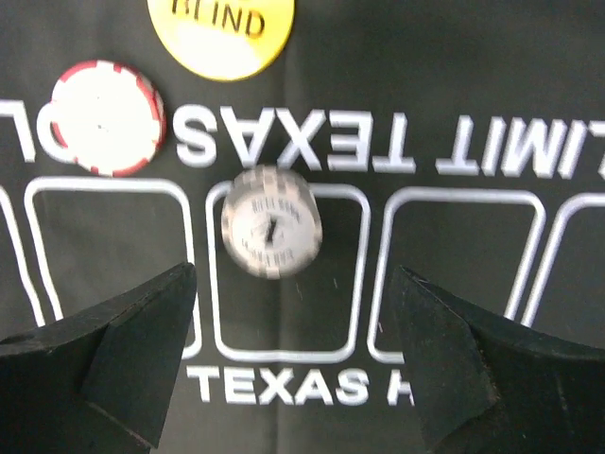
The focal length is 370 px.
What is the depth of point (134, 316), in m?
0.092
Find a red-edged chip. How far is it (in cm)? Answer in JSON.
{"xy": [107, 117], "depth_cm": 13.7}
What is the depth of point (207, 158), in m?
0.153
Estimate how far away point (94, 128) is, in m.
0.139
